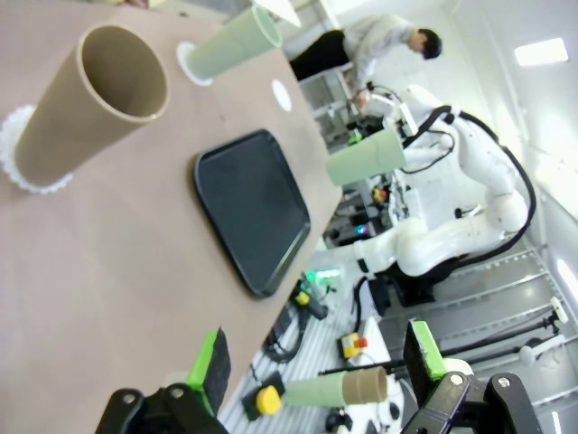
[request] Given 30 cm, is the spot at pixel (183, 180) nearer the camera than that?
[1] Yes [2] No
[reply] 2
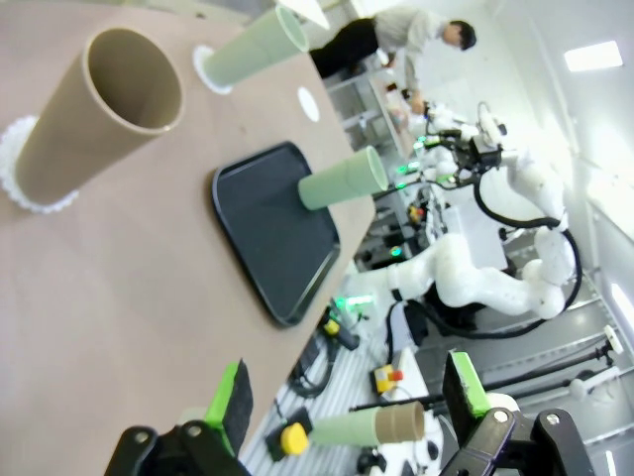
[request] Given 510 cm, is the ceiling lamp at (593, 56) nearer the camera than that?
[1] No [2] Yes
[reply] 2
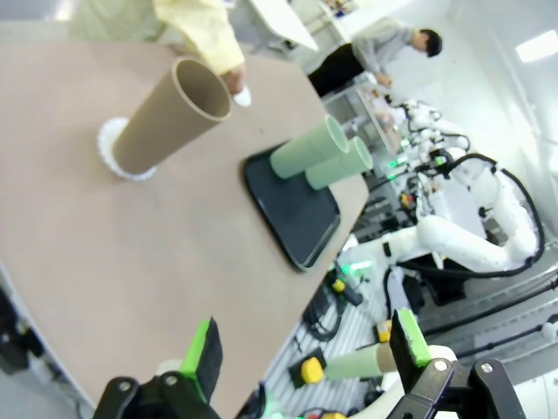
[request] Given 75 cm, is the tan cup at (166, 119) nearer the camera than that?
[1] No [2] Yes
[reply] 2
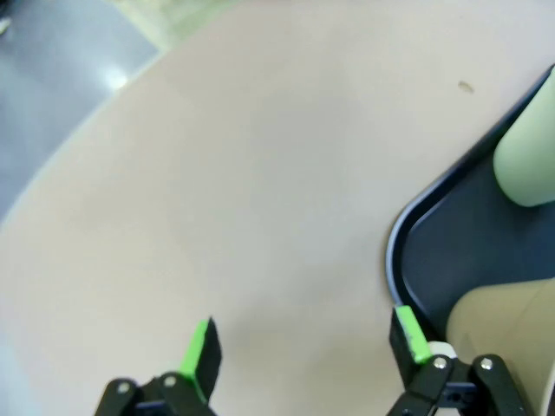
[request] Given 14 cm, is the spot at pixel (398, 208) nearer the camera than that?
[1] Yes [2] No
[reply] 2
